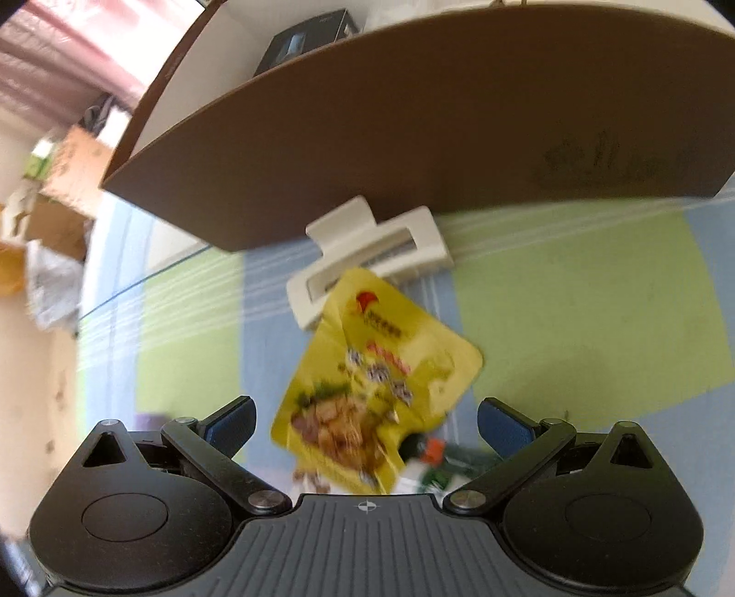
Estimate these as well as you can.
Which is closer to the camera if you compare pixel (297, 62) and pixel (335, 147)? Going with pixel (297, 62).
Give me the depth of pixel (80, 200). Measure in m. It's 0.803 m away.
Out of pixel (544, 352) and pixel (101, 351), which is closer in? Pixel (544, 352) sits closer.
distance camera pixel (270, 470)
Measure in m. It's 0.198 m away.
What is the depth value of pixel (289, 289) in m? Looks like 0.188 m.
Measure how far pixel (101, 351) and pixel (335, 147) are from each other. Measure in m. I get 0.389 m.
Distance, pixel (297, 62) to pixel (544, 352) in m? Best guess: 0.158 m.
Calculate the distance from pixel (270, 470) to pixel (80, 200). Measure in m. About 1.186 m.
